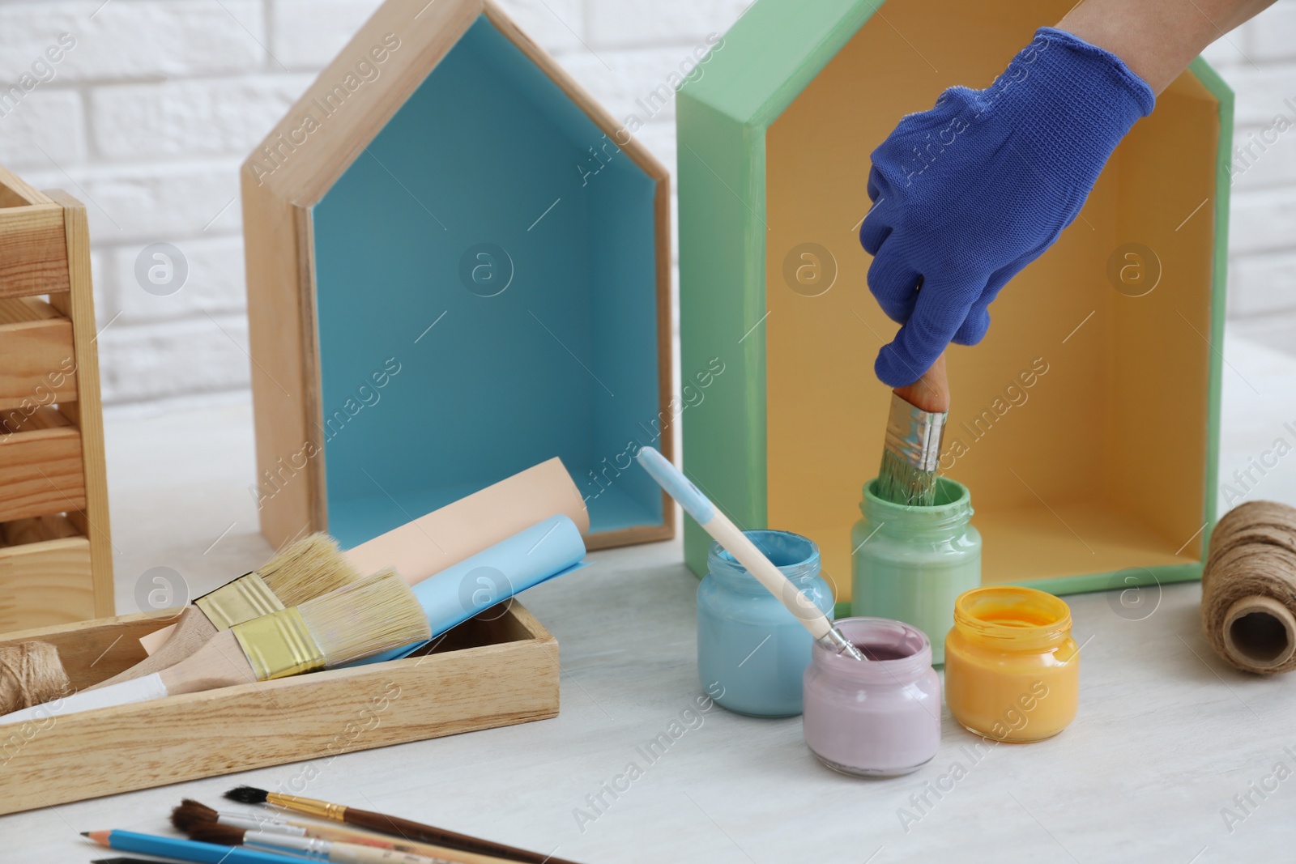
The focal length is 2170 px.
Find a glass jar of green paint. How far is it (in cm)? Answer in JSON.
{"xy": [915, 559], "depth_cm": 99.0}
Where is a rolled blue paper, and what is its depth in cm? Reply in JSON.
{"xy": [494, 576], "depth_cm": 97.3}
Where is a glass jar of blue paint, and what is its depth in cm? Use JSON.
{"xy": [757, 627], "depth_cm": 95.0}
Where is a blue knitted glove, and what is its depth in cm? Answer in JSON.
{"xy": [986, 190], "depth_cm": 93.5}
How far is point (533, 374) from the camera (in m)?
1.269
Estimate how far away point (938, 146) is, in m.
0.942
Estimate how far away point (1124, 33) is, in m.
0.930
